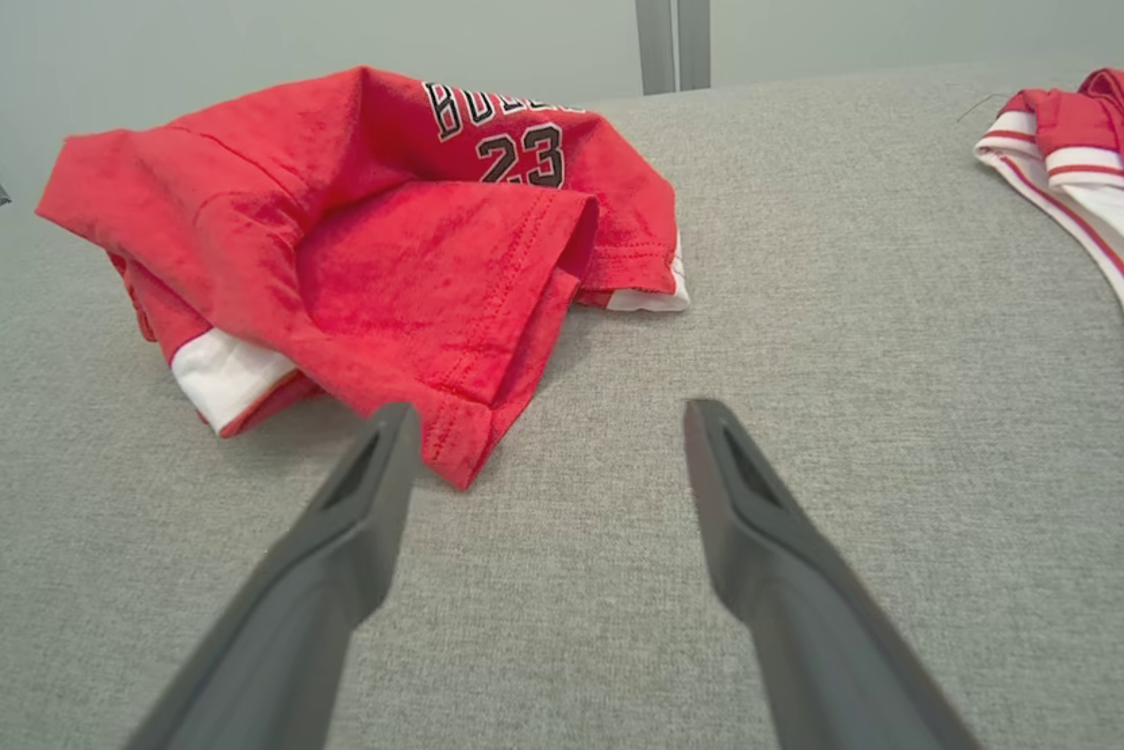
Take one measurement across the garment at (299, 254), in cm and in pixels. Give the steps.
Physical span ≈ 19.6 cm
Opposite edges: (41, 203), (567, 307)
Span in pixels = √((567 − 41)² + (307 − 203)²) = 536 px
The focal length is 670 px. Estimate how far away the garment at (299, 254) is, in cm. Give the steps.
Distance from the camera = focal length × physical span / span in pixels = 670 × 19.6 / 536 = 24.5 cm
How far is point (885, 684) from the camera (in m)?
0.063
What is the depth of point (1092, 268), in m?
0.237
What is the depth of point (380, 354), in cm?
23.1
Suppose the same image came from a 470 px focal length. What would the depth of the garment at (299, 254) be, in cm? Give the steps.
Distance from the camera = focal length × physical span / span in pixels = 470 × 19.6 / 536 = 17.2 cm
